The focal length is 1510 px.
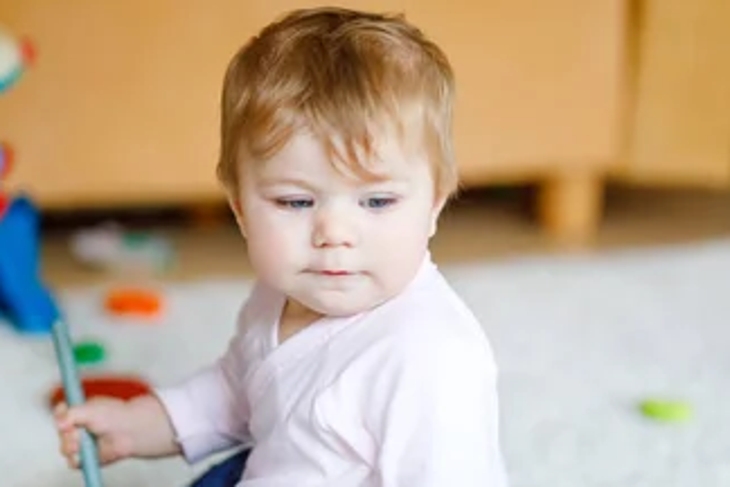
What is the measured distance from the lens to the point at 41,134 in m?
1.67

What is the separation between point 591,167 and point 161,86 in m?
0.54

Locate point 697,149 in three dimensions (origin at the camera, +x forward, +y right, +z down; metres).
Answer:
(1.90, 0.41, -0.12)

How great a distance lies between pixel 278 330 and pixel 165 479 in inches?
11.9

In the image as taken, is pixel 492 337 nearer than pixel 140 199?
Yes

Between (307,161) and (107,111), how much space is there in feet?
3.08

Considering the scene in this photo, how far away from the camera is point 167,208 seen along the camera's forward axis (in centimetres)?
202

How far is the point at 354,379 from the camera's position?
0.82 m

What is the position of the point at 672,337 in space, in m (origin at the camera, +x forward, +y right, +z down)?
(1.50, 0.30, 0.09)

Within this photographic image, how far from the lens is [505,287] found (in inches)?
64.9

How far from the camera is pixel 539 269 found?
1722 mm

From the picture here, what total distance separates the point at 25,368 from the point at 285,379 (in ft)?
1.93

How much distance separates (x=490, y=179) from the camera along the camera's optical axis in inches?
74.7

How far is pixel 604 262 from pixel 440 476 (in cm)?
101

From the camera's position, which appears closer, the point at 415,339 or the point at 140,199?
the point at 415,339

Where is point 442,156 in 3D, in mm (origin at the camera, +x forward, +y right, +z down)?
(817, 42, -47)

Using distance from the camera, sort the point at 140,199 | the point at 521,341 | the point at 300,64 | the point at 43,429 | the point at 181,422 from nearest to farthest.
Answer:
1. the point at 300,64
2. the point at 181,422
3. the point at 43,429
4. the point at 521,341
5. the point at 140,199

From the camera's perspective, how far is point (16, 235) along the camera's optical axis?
1.50 m

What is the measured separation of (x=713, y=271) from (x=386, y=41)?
99cm

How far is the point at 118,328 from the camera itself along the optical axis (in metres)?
1.50

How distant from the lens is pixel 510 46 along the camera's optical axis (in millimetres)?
1799

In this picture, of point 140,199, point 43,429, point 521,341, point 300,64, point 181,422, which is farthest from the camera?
point 140,199
